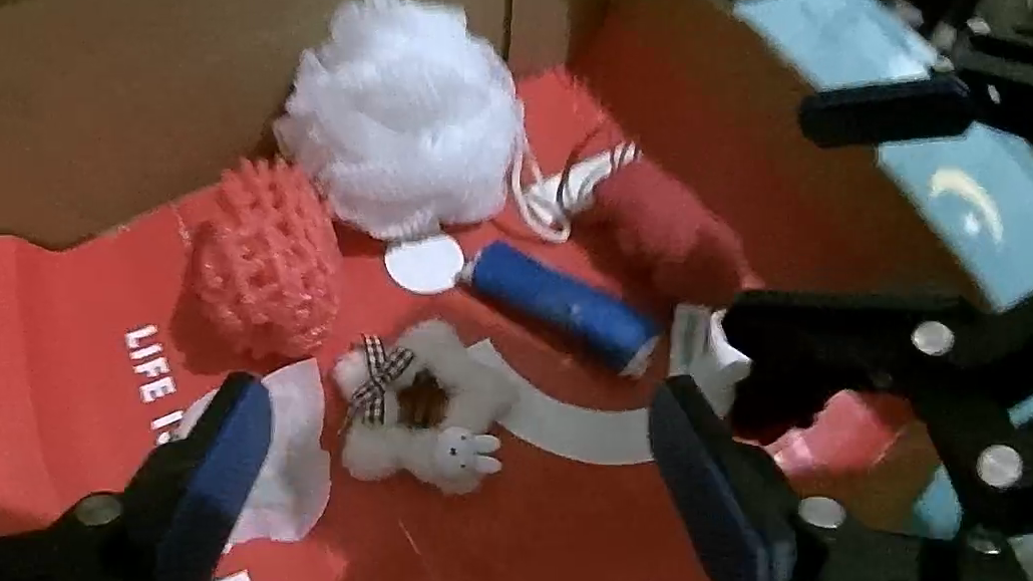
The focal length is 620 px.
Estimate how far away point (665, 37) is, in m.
0.28
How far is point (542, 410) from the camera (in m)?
0.21
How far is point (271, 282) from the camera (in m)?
0.18
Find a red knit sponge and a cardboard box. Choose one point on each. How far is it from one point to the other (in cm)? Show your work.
Red knit sponge: at (269, 267), depth: about 18.0 cm
Cardboard box: at (57, 95), depth: about 19.0 cm
Gap in the image plane: about 10.8 cm
Depth gap = 19.0 - 18.0 = 1.0 cm
Straight-line distance = sqrt(gap in the image plane^2 + depth gap^2) = sqrt(10.8^2 + 1.0^2) = 10.8 cm
